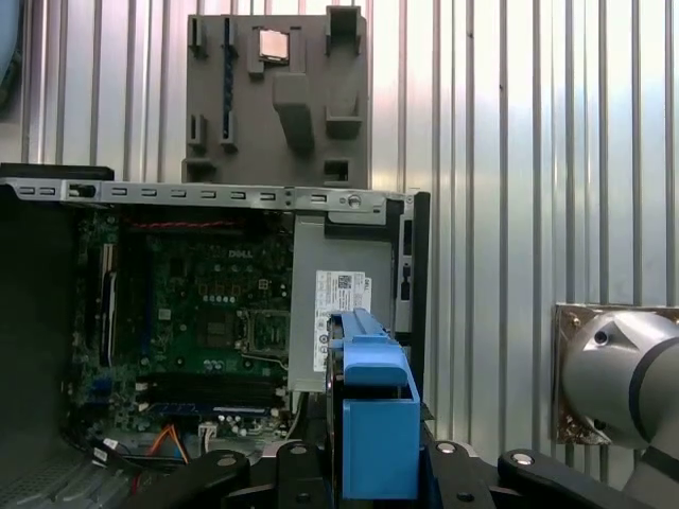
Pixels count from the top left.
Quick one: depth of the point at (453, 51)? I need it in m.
Roughly 0.497 m from the viewpoint.
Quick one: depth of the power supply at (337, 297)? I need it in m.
Roughly 0.325 m from the viewpoint.
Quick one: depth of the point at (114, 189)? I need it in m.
Roughly 0.310 m from the viewpoint.
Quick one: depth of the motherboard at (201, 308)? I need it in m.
Roughly 0.463 m from the viewpoint.
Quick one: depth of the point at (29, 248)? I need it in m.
Roughly 0.382 m from the viewpoint.
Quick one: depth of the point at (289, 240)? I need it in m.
Roughly 0.467 m from the viewpoint.
